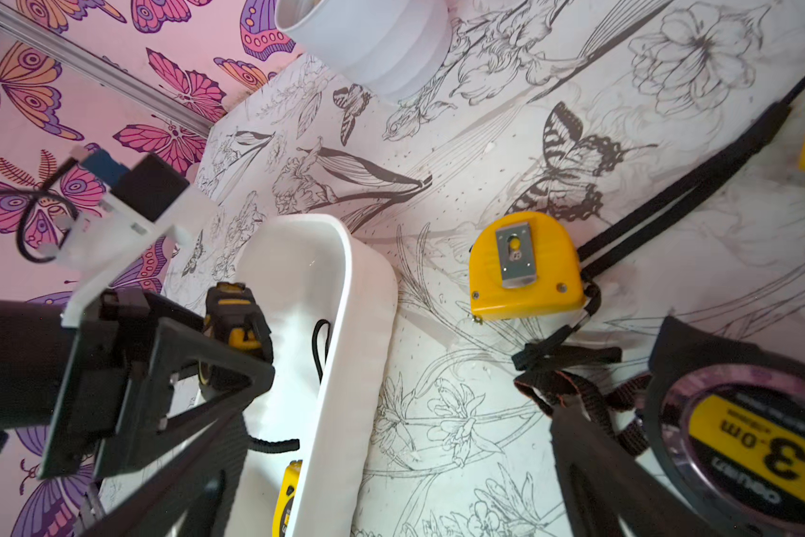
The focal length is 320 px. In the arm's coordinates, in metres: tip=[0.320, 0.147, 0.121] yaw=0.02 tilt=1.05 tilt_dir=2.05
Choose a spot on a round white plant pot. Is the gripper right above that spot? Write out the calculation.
Round white plant pot: pixel (376, 29)
Spot straight below the gripper: (525, 419)
Error right in the picture ≈ -0.044 m
Error up in the picture ≈ 0.242 m
Picture right, in the arm's axes = (cos(yaw), sin(yaw)) = (cos(0.02), sin(0.02)) = (1.000, 0.020)
Picture up, in the arm's axes = (-sin(yaw), cos(yaw)) = (-0.020, 1.000)
Move = error right * picture right + error up * picture up = -0.044 * (1.000, 0.020) + 0.242 * (-0.020, 1.000) = (-0.049, 0.241) m
Goal = tip + move = (0.320, 0.147) + (-0.049, 0.241) = (0.271, 0.388) m
Length of the move = sqrt((-0.049)^2 + 0.241^2) = 0.246 m
Lined up (within 0.02 m)? 0.246 >= 0.02, so no
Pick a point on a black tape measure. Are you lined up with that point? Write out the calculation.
Black tape measure: pixel (753, 425)
Spot straight below the gripper: (525, 419)
Error right in the picture ≈ 0.084 m
Error up in the picture ≈ 0.002 m
Picture right, in the arm's axes = (cos(yaw), sin(yaw)) = (cos(0.02), sin(0.02)) = (1.000, 0.020)
Picture up, in the arm's axes = (-sin(yaw), cos(yaw)) = (-0.020, 1.000)
Move = error right * picture right + error up * picture up = 0.084 * (1.000, 0.020) + 0.002 * (-0.020, 1.000) = (0.084, 0.004) m
Goal = tip + move = (0.320, 0.147) + (0.084, 0.004) = (0.404, 0.151) m
Length of the move = sqrt(0.084^2 + 0.004^2) = 0.084 m
Lined up (within 0.02 m)? 0.084 >= 0.02, so no
